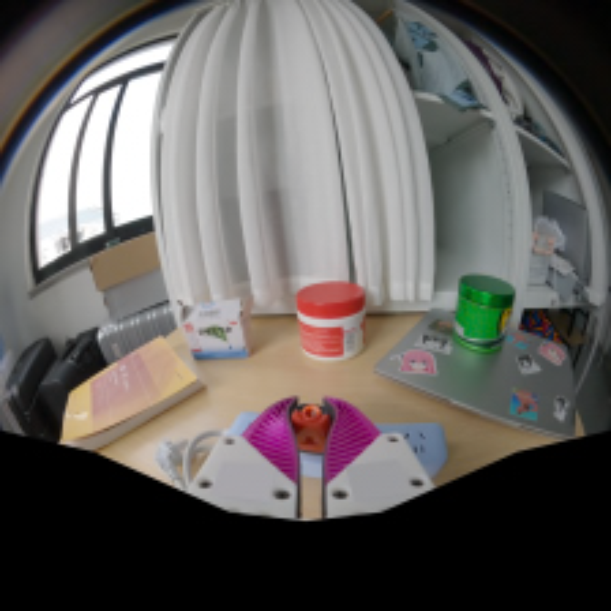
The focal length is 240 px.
> Compute the depth of the surface at (165, 255) in camera coordinates. Use cm. Reply in plain English.
About 45.5 cm.
> Can you tell how far the surface at (380, 295) is from the camera, in cm? Reply in plain English.
Estimated at 35.2 cm.
> How much more depth does the surface at (238, 364) have than the surface at (233, 443), in cm? Reply in plain English.
About 24.9 cm further away.
> How far is it from the surface at (380, 295) over to the surface at (165, 255), in cm? Reply in plain English.
44.9 cm
> At what distance from the camera does the surface at (394, 293) appear, in cm? Reply in plain English.
The depth is 36.5 cm.
> is the surface at (285, 156) nearer to camera compared to the surface at (115, 244)
Yes or no?
yes
